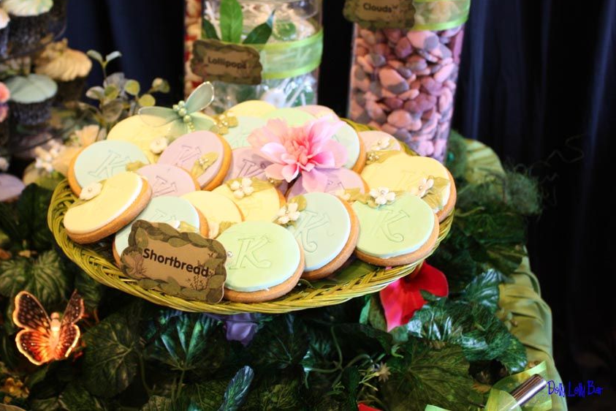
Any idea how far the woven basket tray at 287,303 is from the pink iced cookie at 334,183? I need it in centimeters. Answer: Just about 14.1 centimeters.
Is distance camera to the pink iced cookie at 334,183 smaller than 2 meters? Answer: Yes
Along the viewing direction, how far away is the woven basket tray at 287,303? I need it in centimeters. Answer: Roughly 86.8 centimeters.
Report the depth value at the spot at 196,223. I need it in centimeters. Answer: I'd say 90.9 centimeters.
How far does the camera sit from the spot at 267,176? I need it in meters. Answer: Close to 0.978 meters.
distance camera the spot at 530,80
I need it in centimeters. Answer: 141.8 centimeters.
